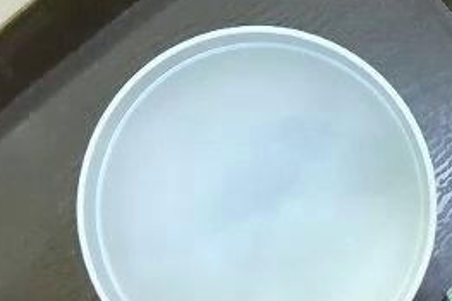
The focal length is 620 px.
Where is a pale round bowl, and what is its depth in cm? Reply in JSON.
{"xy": [255, 205], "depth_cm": 23.4}
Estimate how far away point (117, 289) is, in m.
0.193
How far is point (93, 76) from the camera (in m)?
0.258
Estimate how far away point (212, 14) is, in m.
0.259
